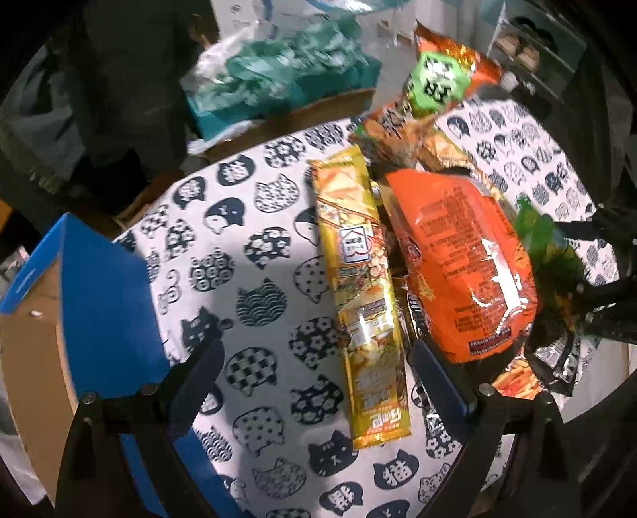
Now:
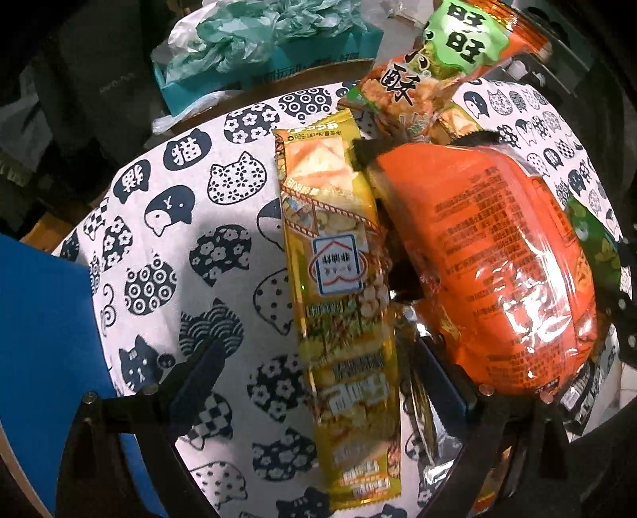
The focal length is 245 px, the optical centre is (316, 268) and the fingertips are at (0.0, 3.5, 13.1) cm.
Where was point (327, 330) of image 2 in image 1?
[350, 285]
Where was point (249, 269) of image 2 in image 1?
[290, 257]
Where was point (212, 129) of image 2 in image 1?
[254, 156]
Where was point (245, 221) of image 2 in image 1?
[285, 224]
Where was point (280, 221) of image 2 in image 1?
[310, 223]
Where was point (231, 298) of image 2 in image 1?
[277, 278]
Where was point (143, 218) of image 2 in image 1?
[202, 220]
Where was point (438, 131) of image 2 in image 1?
[424, 154]
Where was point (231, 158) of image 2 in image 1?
[271, 178]
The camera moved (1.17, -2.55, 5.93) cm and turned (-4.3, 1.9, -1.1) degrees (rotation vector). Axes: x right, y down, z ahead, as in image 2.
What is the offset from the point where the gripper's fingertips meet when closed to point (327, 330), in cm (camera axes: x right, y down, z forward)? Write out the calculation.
In image 1: (350, 285)
Lens distortion: small
With the camera's turn undone = (350, 285) rotated by (4.3, -1.9, 1.1) degrees = (342, 267)
Parallax in y = 267 − 330 = -63 px
Pixels from centre = 267 − 268 = -1 px
Depth = (focal length × move down − pixels from centre × move ahead) / parallax = (245 × (-2.55) − (-1) × 5.93) / (-63) = (-624.75 − (-5.93)) / (-63) = -618.82 / (-63) = 9.8 cm
Right of the camera = (x − centre x) × depth / focal length = (327 − 316) × 9.8 / 245 = 0.4 cm
Down from the camera = (y − centre y) × depth / focal length = (330 − 268) × 9.8 / 245 = 2.5 cm
Offset = (right, down, depth) − fingertips = (0.4, 2.5, 9.8) − (0.0, 3.5, 13.1) = (0.4, -1.0, -3.3) cm
If I closed now, would that point be between the fingertips? maybe
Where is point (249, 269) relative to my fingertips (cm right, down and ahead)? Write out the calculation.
In image 1: (290, 257)
Lens distortion: small
With the camera's turn undone = (290, 257) rotated by (4.3, -1.9, 1.1) degrees = (282, 238)
Parallax in x = 282 − 249 = 33 px
Pixels from centre = 282 − 316 = -34 px
Depth = (focal length × move right − pixels from centre × move ahead) / parallax = (245 × 1.17 − (-34) × 5.93) / 33 = (286.65 − (-201.62)) / 33 = 488.27 / 33 = 14.8 cm
Right of the camera ≈ -4.2 cm
Down from the camera ≈ 0.0 cm
Offset = (right, down, depth) − fingertips = (-4.2, 0.0, 14.8) − (0.0, 3.5, 13.1) = (-4.2, -3.5, 1.7) cm
If I closed now, would that point be between the fingertips? no
